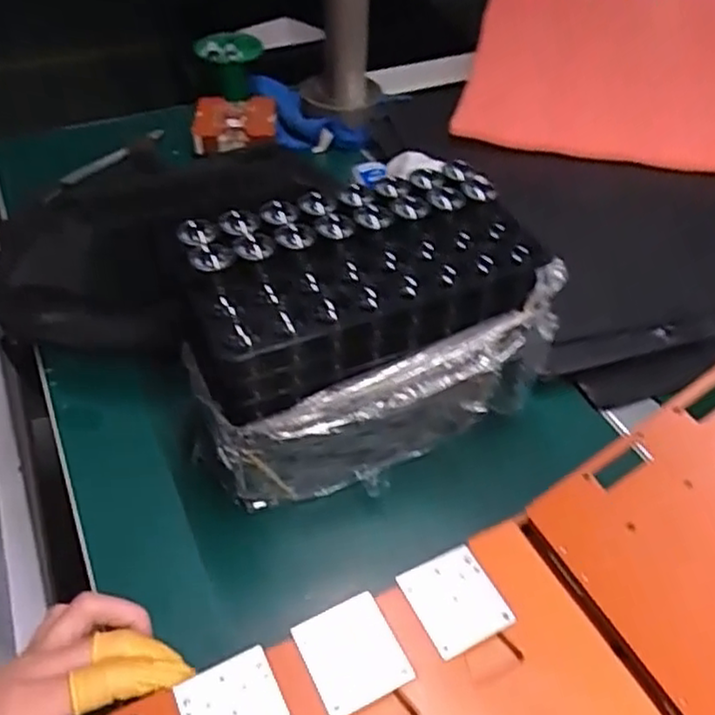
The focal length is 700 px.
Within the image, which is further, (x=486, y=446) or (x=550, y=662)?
(x=486, y=446)

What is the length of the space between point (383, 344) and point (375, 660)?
0.158 meters

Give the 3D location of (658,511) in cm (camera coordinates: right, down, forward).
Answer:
(15.3, 7.8, 35.1)

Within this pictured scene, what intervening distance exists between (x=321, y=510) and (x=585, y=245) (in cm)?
40.5

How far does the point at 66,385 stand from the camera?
494 mm

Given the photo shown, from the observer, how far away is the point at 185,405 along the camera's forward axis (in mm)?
456

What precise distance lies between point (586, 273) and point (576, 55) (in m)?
0.287

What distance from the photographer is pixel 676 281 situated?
67.0 centimetres

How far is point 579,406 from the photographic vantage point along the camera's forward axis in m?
0.485

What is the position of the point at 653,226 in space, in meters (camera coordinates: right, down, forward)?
(0.286, -0.126, 0.672)

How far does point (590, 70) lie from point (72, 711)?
0.805 meters

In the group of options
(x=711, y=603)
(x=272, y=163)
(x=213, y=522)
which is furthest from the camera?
(x=272, y=163)

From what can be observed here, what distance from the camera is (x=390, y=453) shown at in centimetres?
41.9

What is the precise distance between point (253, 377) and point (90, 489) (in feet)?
0.581

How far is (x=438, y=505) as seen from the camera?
1.498 feet

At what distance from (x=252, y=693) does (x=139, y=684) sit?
0.172 feet

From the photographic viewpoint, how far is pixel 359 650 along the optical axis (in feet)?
1.097

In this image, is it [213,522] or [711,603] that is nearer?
[711,603]

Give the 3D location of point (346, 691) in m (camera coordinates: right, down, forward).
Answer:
(-0.005, 0.156, 0.322)

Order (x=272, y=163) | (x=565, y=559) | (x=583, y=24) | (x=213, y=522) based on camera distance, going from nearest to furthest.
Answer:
1. (x=565, y=559)
2. (x=213, y=522)
3. (x=272, y=163)
4. (x=583, y=24)

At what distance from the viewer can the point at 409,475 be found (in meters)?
0.444

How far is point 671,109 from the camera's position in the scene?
2.854 feet

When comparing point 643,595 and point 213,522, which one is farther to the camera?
point 213,522
